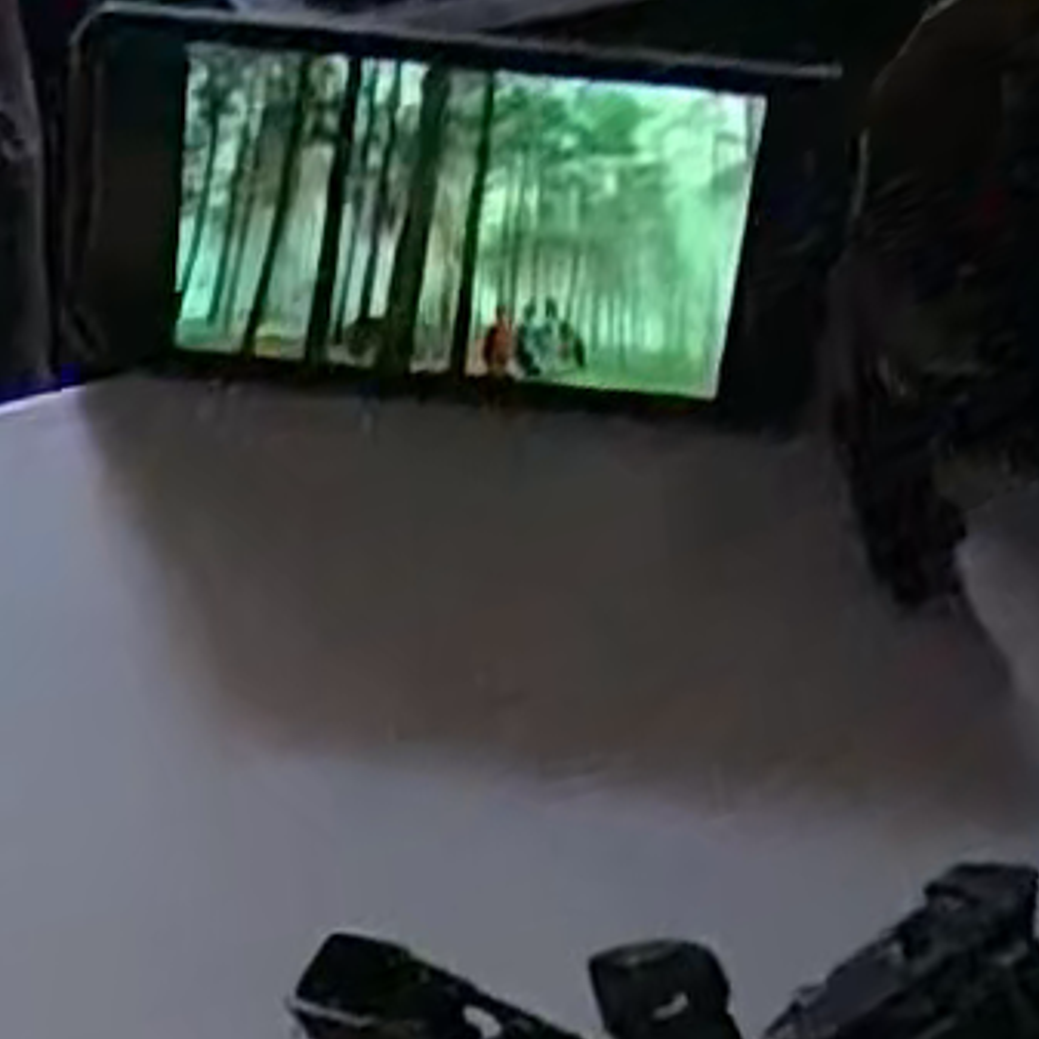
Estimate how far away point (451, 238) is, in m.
0.442
